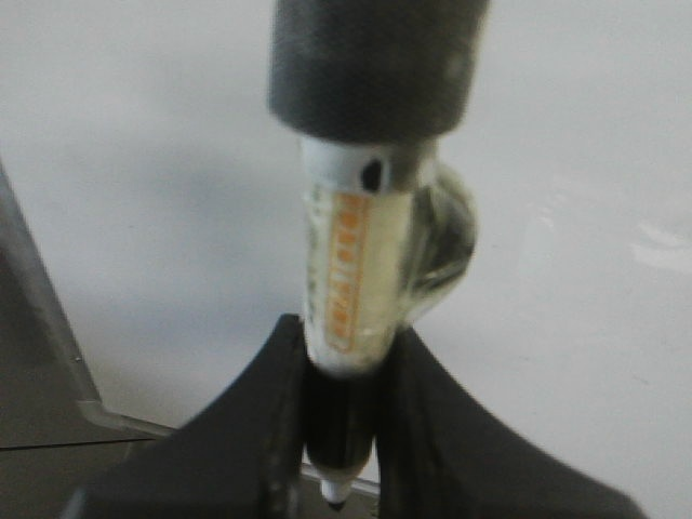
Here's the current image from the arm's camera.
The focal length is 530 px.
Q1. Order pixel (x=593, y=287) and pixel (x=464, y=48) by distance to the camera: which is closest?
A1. Pixel (x=464, y=48).

